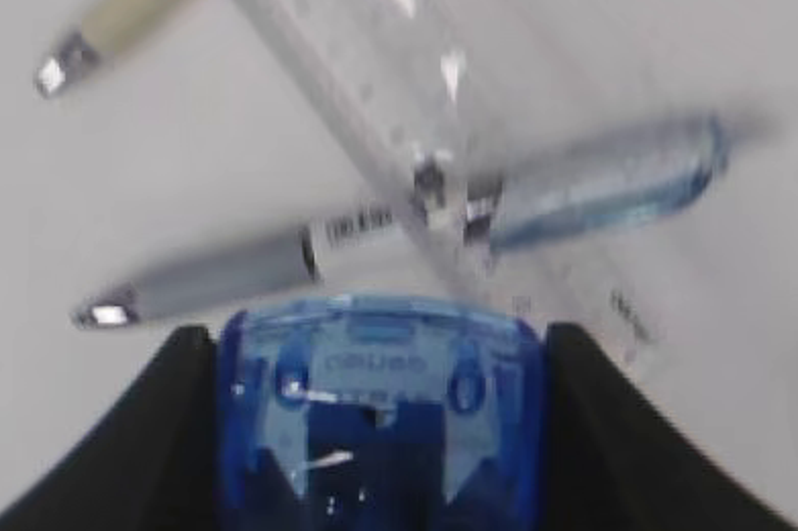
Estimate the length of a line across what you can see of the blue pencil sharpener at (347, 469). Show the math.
True size ~ 3.4 cm
Endpoints: (219, 469), (539, 469)
Size in the image = 539 - 219 = 320 px
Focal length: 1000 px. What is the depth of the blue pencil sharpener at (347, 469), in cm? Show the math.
Distance = focal length * true size / size in the image = 1000 * 3.4 / 320 = 10.6 cm
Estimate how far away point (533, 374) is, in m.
0.105
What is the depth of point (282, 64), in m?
0.211
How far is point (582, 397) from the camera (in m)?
0.097
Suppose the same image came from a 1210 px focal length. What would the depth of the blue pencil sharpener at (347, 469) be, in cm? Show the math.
Distance = focal length * true size / size in the image = 1210 * 3.4 / 320 = 12.9 cm
